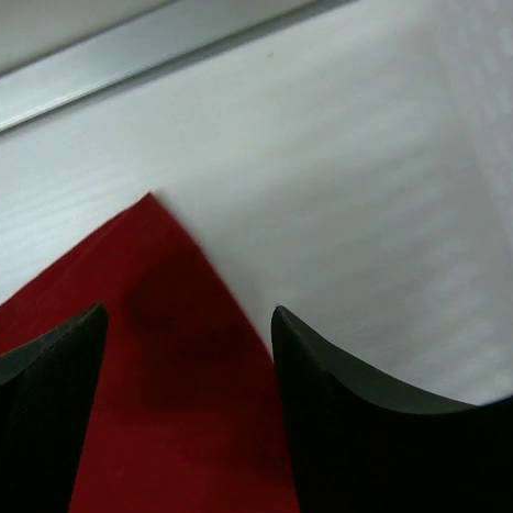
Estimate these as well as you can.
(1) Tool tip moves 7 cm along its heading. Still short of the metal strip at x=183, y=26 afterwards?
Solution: yes
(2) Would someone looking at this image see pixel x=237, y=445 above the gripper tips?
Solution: no
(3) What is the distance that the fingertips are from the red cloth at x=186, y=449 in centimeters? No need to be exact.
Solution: 5
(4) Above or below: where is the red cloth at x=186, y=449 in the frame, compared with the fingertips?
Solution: below
